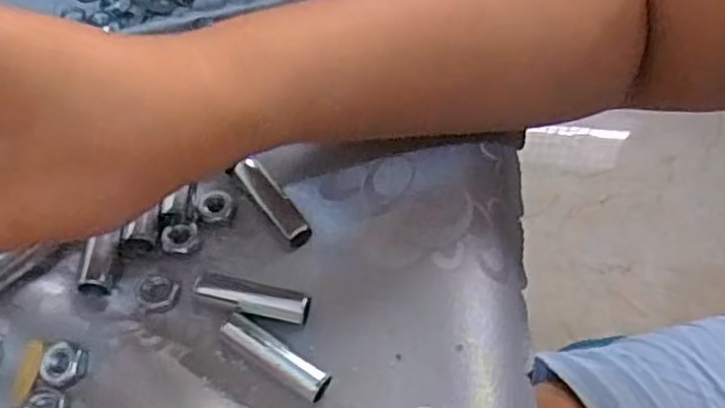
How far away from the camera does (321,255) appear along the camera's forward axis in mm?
253

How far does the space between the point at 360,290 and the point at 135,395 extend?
0.265 ft

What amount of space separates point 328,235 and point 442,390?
71mm

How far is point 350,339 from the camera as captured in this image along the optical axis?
235 mm

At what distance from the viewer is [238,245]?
0.254 metres

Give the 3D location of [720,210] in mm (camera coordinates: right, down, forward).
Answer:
(626, 11, 1161)

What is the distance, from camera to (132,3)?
1.035 ft

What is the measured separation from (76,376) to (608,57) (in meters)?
0.230

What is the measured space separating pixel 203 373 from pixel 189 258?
0.044m

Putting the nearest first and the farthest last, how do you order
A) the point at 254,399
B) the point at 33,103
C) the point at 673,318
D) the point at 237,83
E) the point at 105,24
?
the point at 33,103 → the point at 237,83 → the point at 254,399 → the point at 105,24 → the point at 673,318

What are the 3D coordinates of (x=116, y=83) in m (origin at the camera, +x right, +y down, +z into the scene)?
(-0.062, -0.031, 0.173)

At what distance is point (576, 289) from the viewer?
109.7 cm

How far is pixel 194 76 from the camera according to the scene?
186 mm

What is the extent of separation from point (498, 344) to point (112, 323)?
5.19 inches

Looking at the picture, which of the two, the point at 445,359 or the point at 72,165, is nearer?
the point at 72,165

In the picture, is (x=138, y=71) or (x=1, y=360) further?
(x=1, y=360)

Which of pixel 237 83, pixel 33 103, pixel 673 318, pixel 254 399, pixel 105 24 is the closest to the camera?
pixel 33 103

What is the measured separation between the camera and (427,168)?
0.274m

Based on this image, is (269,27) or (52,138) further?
(269,27)

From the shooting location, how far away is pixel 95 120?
0.170m

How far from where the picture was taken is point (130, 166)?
0.177 metres

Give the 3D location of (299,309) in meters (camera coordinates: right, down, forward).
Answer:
(-0.021, 0.036, 0.230)

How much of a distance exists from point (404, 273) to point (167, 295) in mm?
84
